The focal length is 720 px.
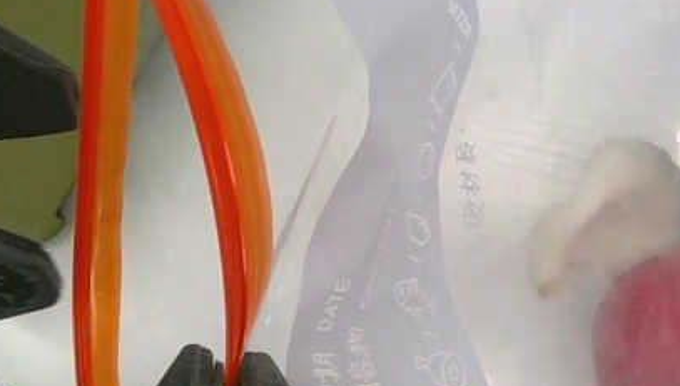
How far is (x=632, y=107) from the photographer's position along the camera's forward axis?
1.091 ft

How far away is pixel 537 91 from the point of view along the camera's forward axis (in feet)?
1.16

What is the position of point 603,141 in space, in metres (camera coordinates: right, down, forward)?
(0.113, -0.021, 0.336)

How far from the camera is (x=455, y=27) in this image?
14.68 inches

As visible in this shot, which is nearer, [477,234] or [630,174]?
[630,174]

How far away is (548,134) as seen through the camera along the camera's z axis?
0.35m

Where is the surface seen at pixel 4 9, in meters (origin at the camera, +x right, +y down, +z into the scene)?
(-0.167, -0.092, 0.349)

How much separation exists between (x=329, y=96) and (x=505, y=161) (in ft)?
0.34

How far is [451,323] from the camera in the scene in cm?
34.8

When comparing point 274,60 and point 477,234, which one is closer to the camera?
point 477,234

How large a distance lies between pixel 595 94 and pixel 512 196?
0.06 m

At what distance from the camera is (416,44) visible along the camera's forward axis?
1.253 ft

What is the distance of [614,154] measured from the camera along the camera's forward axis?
0.33 metres

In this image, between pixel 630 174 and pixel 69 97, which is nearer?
pixel 69 97

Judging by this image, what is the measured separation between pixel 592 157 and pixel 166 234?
0.24 metres

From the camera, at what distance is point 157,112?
44.9 centimetres

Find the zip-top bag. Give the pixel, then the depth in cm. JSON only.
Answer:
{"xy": [622, 59], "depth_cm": 33.8}

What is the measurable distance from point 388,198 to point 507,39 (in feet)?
0.30
